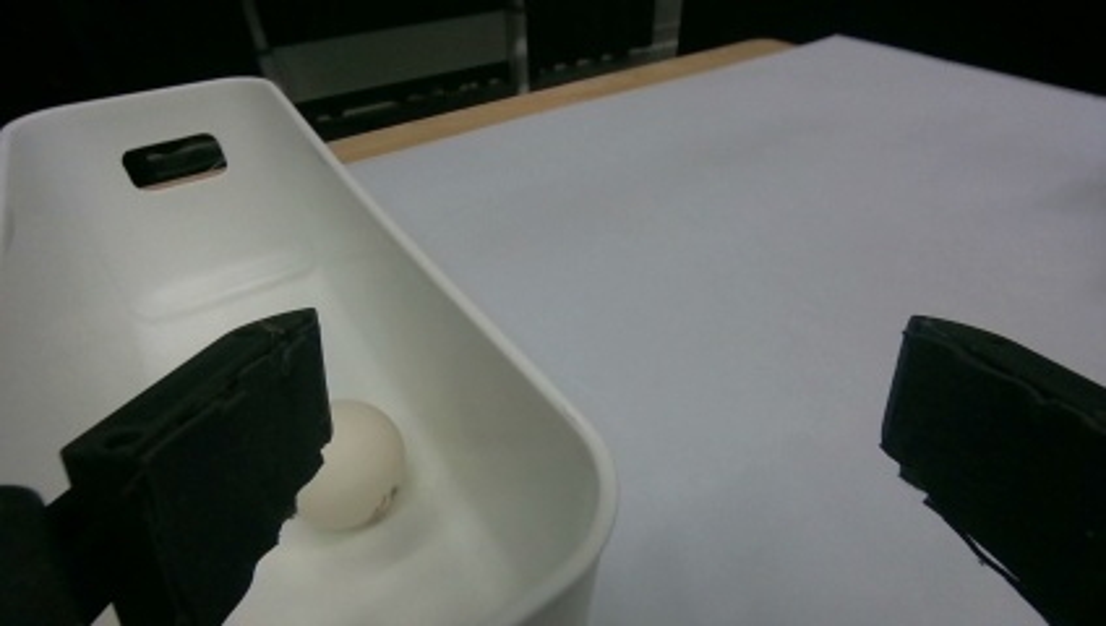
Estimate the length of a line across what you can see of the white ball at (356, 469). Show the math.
Actual span ≈ 3.9 cm
Edges: (335, 527), (379, 409)
Span in the image = sqrt((379 - 335)^2 + (527 - 409)^2) = 126 px
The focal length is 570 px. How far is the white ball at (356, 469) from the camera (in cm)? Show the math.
Distance from the camera = focal length * actual span / span in the image = 570 * 3.9 / 126 = 17.6 cm
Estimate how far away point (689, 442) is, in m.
0.217
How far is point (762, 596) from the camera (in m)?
0.172
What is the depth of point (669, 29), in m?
2.121
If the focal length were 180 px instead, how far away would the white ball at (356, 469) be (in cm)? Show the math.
Distance from the camera = focal length * actual span / span in the image = 180 * 3.9 / 126 = 5.6 cm
